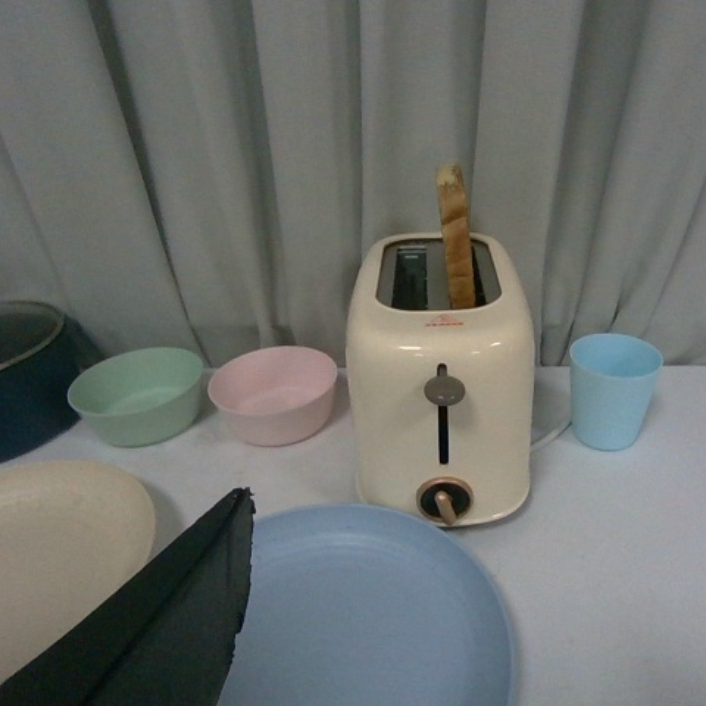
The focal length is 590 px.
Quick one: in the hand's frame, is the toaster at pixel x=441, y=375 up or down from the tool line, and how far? Move the gripper 11.8 centimetres down.
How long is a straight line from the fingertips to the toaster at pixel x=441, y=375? 25.8 centimetres away.
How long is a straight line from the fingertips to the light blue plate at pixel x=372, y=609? 31.2 centimetres away.
